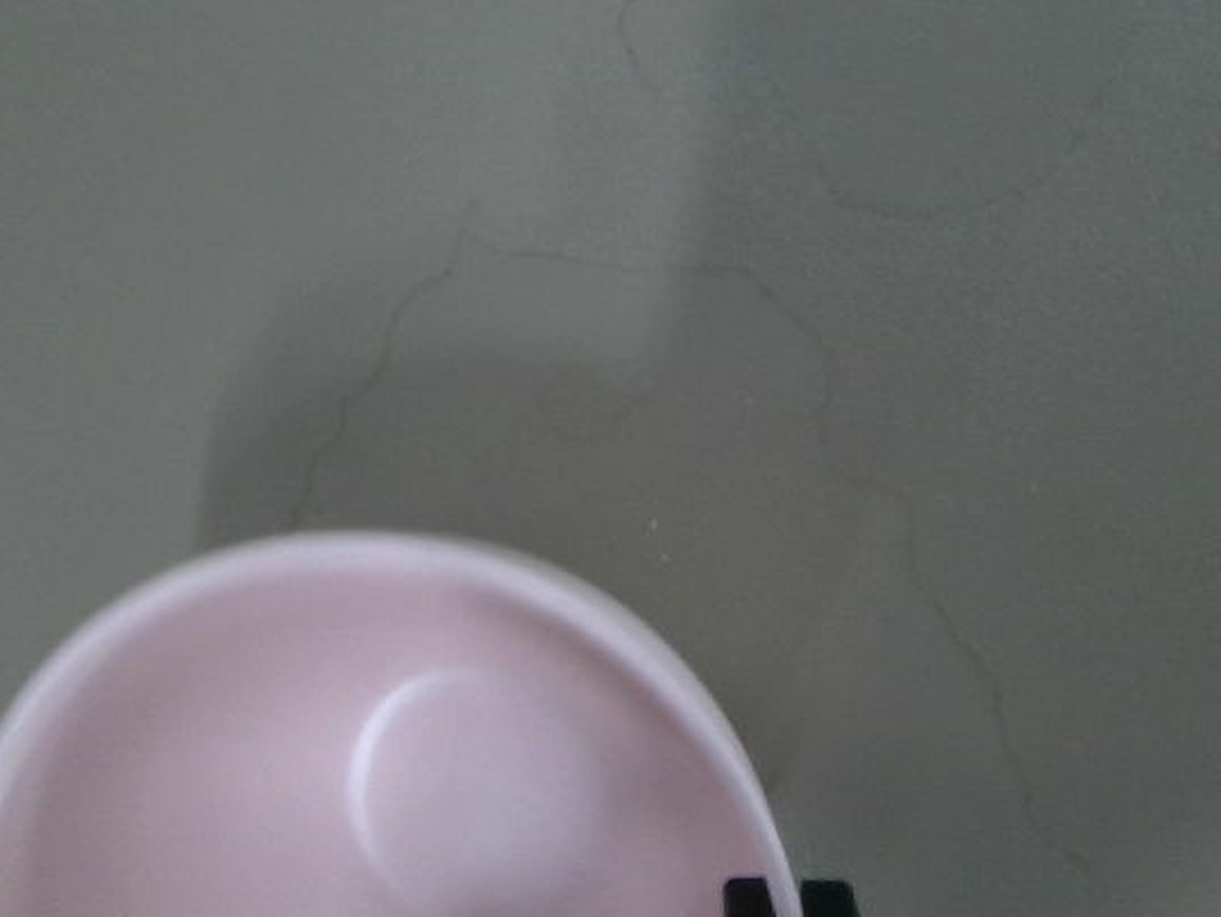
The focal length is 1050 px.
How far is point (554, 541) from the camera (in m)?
0.19
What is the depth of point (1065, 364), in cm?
17.6
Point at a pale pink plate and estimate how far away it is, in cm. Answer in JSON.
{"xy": [309, 725], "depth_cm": 17.7}
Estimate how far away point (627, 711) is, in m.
0.18
